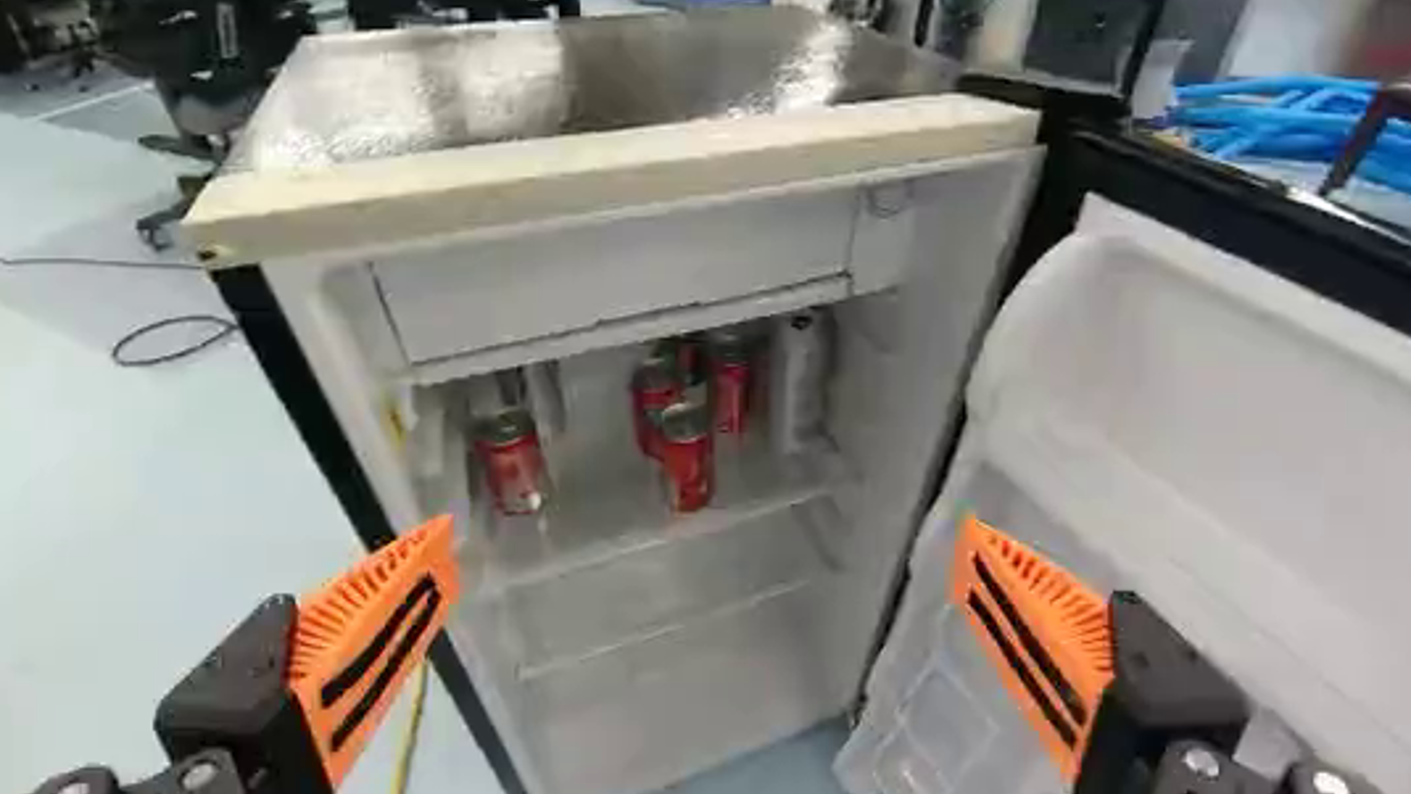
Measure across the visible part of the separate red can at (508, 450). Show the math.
Real size ≈ 10.5 cm
Edge pixels: (497, 415), (530, 512)
Size in pixels = √((530 − 497)² + (512 − 415)²) = 102 px
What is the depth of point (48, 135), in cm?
288.4
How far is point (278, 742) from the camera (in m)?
0.109
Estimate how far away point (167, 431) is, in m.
1.311
